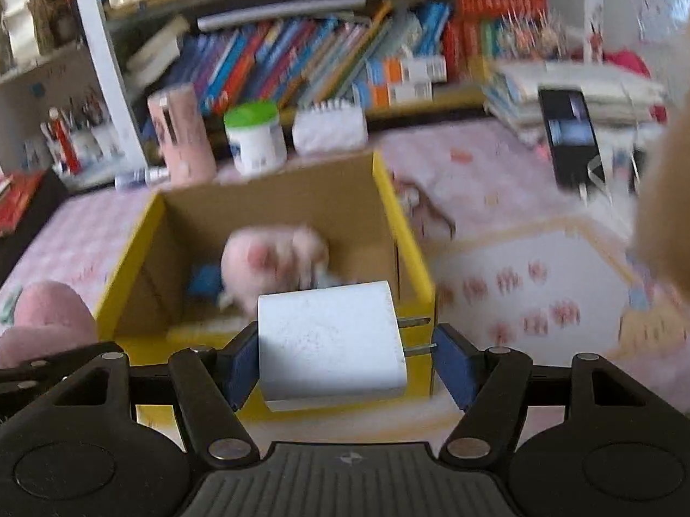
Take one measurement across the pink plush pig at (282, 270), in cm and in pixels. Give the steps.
Actual size ≈ 10.1 cm
Opposite edges: (221, 273), (325, 268)
Apparent size = √((325 - 221)² + (273 - 268)²) = 104 px
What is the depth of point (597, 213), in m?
0.454
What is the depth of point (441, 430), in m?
0.276
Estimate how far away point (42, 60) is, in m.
0.538
